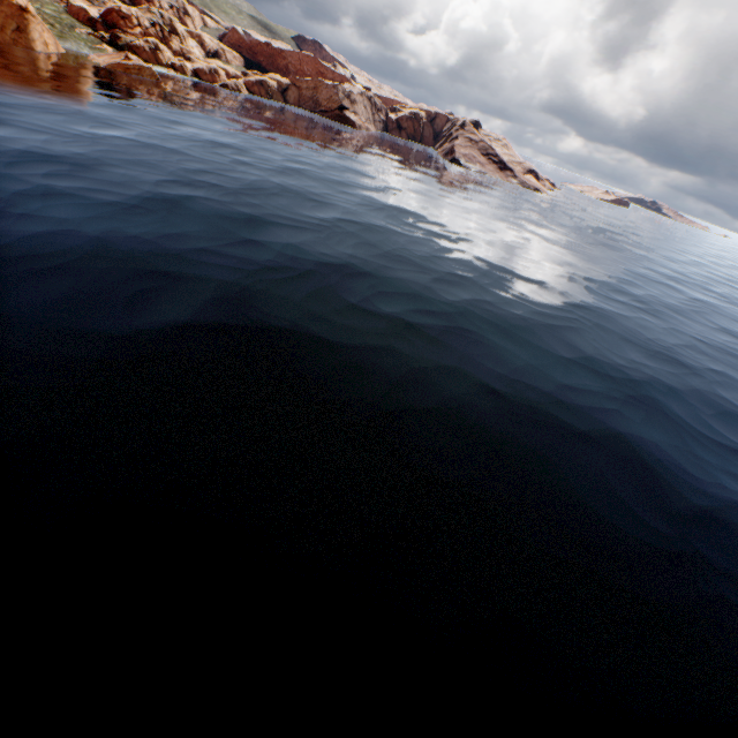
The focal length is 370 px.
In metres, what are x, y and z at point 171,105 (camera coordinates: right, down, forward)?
(-26.24, -34.97, 48.97)

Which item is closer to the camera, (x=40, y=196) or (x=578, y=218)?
(x=40, y=196)

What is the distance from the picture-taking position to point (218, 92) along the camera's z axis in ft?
244

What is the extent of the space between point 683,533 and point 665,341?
21986 mm

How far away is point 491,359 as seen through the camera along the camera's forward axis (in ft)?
62.1

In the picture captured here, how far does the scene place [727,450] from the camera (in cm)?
1839

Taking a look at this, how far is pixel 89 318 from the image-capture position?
1298cm

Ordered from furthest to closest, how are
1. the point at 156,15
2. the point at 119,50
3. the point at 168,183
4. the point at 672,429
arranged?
the point at 156,15 > the point at 119,50 > the point at 168,183 > the point at 672,429

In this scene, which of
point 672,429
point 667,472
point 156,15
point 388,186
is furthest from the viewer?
point 156,15

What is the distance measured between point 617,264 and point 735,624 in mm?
49829

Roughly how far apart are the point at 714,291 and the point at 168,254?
71087 mm

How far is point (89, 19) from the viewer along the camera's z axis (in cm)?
7069

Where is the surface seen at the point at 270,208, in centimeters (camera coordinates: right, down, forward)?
(-741, -1209, 2773)

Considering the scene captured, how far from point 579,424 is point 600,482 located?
3248 millimetres

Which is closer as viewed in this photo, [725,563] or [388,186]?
[725,563]

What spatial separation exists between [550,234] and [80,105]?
57.2m

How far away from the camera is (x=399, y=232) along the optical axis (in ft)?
106

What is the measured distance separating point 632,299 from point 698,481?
27.5 m

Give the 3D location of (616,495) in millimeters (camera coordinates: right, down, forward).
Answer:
(9049, 4620, 13500)

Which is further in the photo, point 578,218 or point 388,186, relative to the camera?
point 578,218

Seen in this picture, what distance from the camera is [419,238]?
32625mm

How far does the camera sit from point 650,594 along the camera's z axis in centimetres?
1059

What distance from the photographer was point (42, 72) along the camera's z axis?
42750 millimetres
